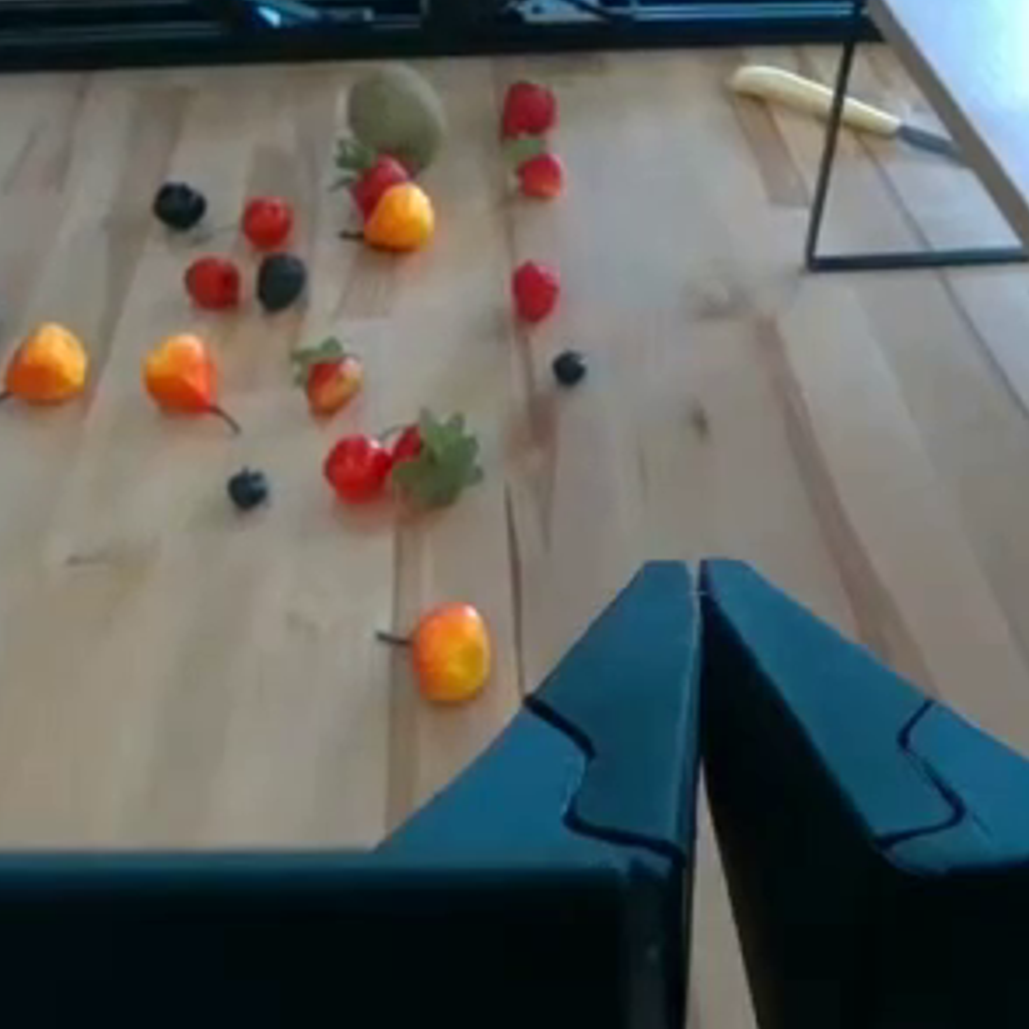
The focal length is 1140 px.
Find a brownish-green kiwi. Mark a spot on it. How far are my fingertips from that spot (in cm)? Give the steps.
Where the fingertips would meet: pixel (711, 629), depth: about 10.9 cm
Brownish-green kiwi: pixel (397, 113), depth: about 61.0 cm
Forward = object depth - fingertip depth = 61.0 - 10.9 = 50.1 cm
Right of the fingertips: about -12.0 cm
Down from the fingertips: about -19.1 cm
Straight-line distance = sqrt(forward^2 + right^2 + down^2) = sqrt(50.1^2 + (-12.0)^2 + (-19.1)^2) = 54.9 cm
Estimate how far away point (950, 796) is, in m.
0.064
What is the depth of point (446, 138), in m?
0.661
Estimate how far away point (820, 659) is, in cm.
8.3
